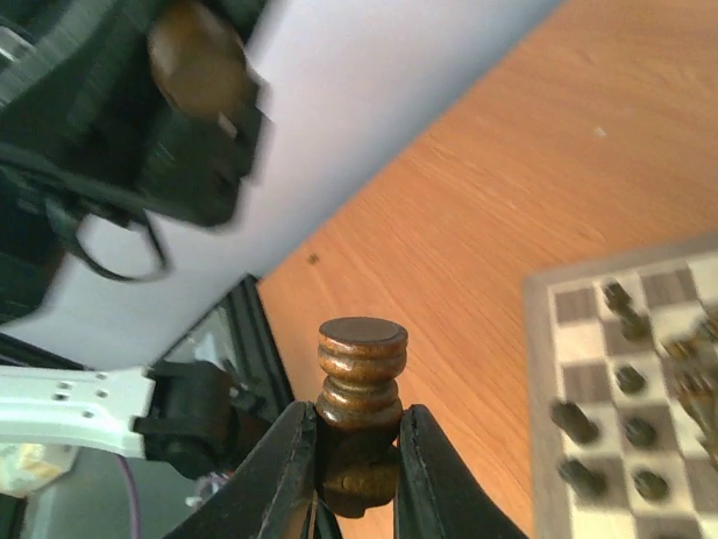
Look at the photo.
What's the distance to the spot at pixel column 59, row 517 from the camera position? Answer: about 655 millimetres
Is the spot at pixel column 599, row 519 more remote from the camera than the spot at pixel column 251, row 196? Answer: no
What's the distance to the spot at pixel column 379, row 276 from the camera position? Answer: about 524 millimetres
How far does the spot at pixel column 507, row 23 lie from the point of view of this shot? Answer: about 657 millimetres
